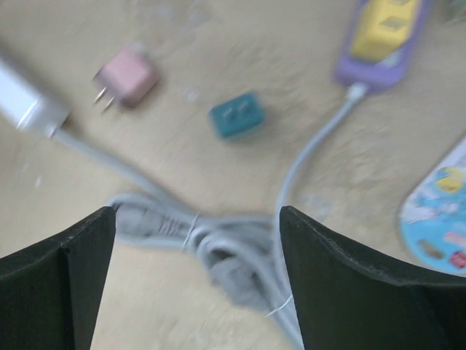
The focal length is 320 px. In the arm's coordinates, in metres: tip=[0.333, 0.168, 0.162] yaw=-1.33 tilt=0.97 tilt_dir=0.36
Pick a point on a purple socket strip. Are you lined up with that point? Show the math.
Purple socket strip: at (380, 74)
Where the gripper would land if lowered straight down: (225, 205)
Error right in the picture ≈ 0.129 m
Error up in the picture ≈ 0.107 m
Picture right, in the arm's axes = (cos(yaw), sin(yaw)) = (cos(-1.33), sin(-1.33)) = (0.238, -0.971)
Picture up, in the arm's axes = (-sin(yaw), cos(yaw)) = (0.971, 0.238)
Move = error right × picture right + error up × picture up = 0.129 × (0.238, -0.971) + 0.107 × (0.971, 0.238) = (0.135, -0.100) m
Goal = tip + move = (0.333, 0.168) + (0.135, -0.100) = (0.468, 0.068) m
Distance to move = √(0.135² + (-0.100)²) = 0.168 m
Lined up (within 0.02 m)? 0.168 ≥ 0.02, so no
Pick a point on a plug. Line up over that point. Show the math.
Plug: at (127, 76)
Where the gripper would land if lowered straight down: (225, 205)
Error right in the picture ≈ -0.086 m
Error up in the picture ≈ 0.118 m
Picture right, in the arm's axes = (cos(yaw), sin(yaw)) = (cos(-1.33), sin(-1.33)) = (0.238, -0.971)
Picture up, in the arm's axes = (-sin(yaw), cos(yaw)) = (0.971, 0.238)
Move = error right × picture right + error up × picture up = -0.086 × (0.238, -0.971) + 0.118 × (0.971, 0.238) = (0.094, 0.112) m
Goal = tip + move = (0.333, 0.168) + (0.094, 0.112) = (0.427, 0.280) m
Distance to move = √(0.094² + 0.112²) = 0.146 m
Lined up already (within 0.02 m)? 0.146 ≥ 0.02, so no
